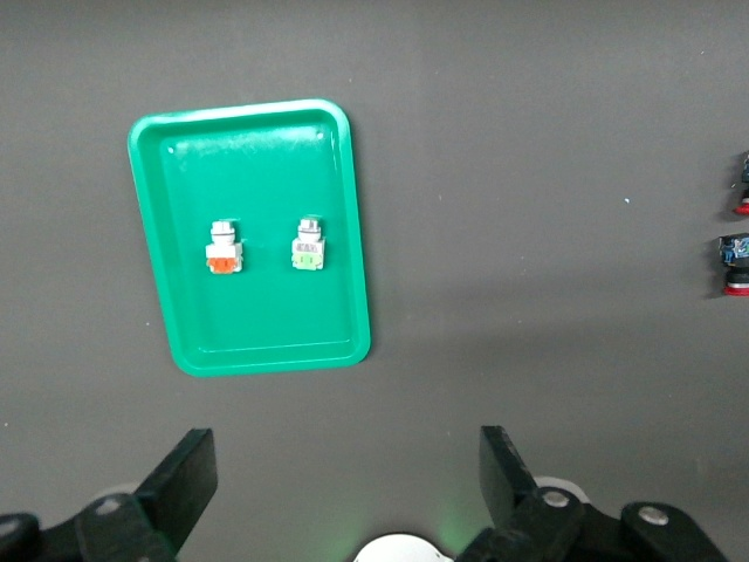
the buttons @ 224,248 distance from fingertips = 44.8 centimeters
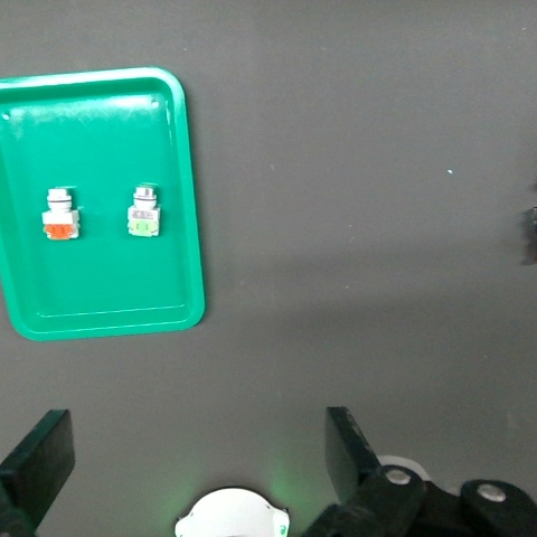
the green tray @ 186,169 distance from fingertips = 41.6 centimeters
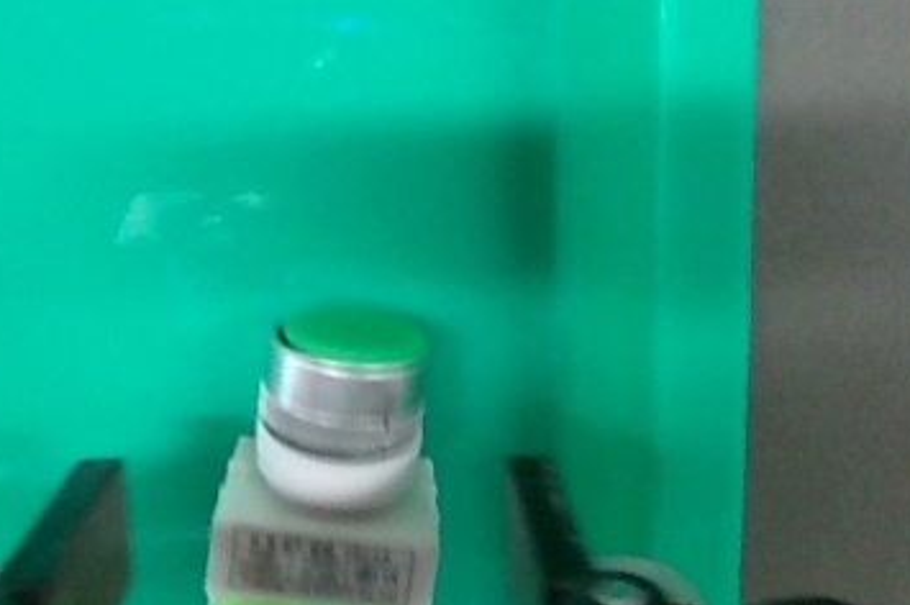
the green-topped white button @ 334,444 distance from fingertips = 2.0 centimeters
